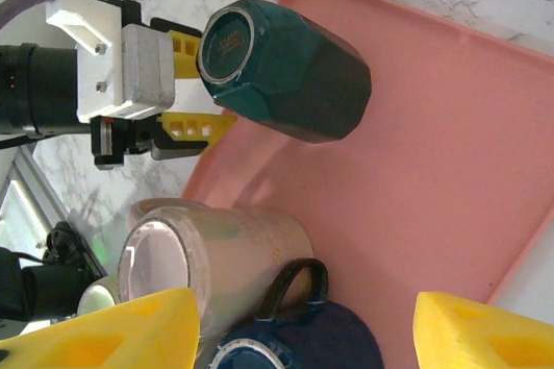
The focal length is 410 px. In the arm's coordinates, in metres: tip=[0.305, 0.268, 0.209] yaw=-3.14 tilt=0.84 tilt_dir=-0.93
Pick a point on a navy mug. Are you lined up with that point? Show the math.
Navy mug: at (315, 350)
Going straight down, the gripper lands at: (482, 267)
Gap right in the image ≈ -0.083 m
Gap up in the image ≈ -0.047 m
Image right, in the arm's axes = (cos(yaw), sin(yaw)) = (cos(-3.14), sin(-3.14)) = (-1.000, -0.002)
Image up, in the arm's axes = (-sin(yaw), cos(yaw)) = (0.002, -1.000)
Move = gap right * image right + gap up * image up = -0.083 * (-1.000, -0.002) + (-0.047) * (0.002, -1.000) = (0.083, 0.047) m
Goal = tip + move = (0.305, 0.268) + (0.083, 0.047) = (0.388, 0.315) m
Distance to move = sqrt(0.083^2 + 0.047^2) = 0.095 m
Lined up (within 0.02 m)? 0.095 >= 0.02, so no
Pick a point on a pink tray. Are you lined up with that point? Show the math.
Pink tray: at (481, 129)
Going straight down, the gripper lands at: (482, 267)
Gap right in the image ≈ 0.007 m
Gap up in the image ≈ 0.085 m
Image right, in the arm's axes = (cos(yaw), sin(yaw)) = (cos(-3.14), sin(-3.14)) = (-1.000, -0.002)
Image up, in the arm's axes = (-sin(yaw), cos(yaw)) = (0.002, -1.000)
Move = gap right * image right + gap up * image up = 0.007 * (-1.000, -0.002) + 0.085 * (0.002, -1.000) = (-0.007, -0.085) m
Goal = tip + move = (0.305, 0.268) + (-0.007, -0.085) = (0.298, 0.183) m
Distance to move = sqrt((-0.007)^2 + (-0.085)^2) = 0.085 m
Lined up (within 0.02 m)? 0.085 >= 0.02, so no
